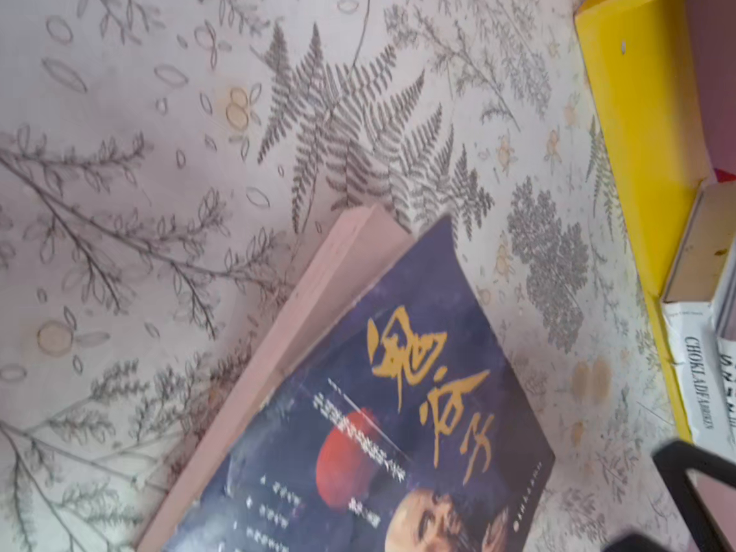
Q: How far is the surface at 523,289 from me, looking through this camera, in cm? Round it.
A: I'd estimate 30 centimeters.
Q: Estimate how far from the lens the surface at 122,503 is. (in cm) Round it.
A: That's 12 centimeters.
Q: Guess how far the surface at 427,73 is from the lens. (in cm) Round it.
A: About 24 centimeters from the camera.
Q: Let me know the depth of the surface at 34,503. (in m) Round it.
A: The surface at 34,503 sits about 0.11 meters away.
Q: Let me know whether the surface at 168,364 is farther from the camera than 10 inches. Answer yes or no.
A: no
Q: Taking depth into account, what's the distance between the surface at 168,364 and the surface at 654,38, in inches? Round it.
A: Roughly 18 inches.
